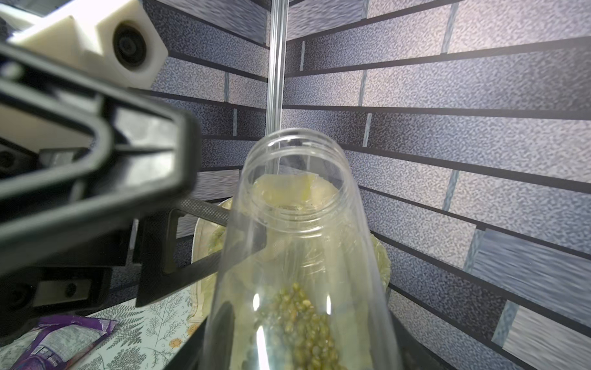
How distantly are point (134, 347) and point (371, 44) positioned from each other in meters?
0.750

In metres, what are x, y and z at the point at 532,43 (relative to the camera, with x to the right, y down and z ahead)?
(0.340, -0.189, 0.310)

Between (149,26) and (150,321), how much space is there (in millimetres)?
555

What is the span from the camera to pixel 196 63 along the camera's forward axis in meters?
0.527

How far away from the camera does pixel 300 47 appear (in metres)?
0.621

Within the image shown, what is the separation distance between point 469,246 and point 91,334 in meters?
0.714

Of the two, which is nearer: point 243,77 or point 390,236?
point 390,236

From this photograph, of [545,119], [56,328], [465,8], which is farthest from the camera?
[56,328]

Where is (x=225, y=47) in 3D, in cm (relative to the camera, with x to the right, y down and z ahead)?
(-18.0, -32.9, 56.4)

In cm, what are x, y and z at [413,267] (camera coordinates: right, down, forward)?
(25.1, 16.3, 45.2)

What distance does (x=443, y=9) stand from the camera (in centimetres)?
38.2

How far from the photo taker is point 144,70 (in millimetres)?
120

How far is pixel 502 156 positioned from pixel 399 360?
413mm

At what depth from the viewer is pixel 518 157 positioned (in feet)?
1.078

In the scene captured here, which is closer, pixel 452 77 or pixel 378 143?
pixel 452 77

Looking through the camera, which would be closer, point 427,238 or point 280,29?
point 427,238

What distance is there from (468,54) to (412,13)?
131 mm

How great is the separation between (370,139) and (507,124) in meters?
0.226

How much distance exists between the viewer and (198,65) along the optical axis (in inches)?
20.89

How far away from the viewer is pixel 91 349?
400mm

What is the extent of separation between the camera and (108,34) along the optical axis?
101 millimetres

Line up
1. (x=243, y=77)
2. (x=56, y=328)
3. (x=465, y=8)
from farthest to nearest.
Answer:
1. (x=243, y=77)
2. (x=56, y=328)
3. (x=465, y=8)

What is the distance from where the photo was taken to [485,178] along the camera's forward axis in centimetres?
35.9
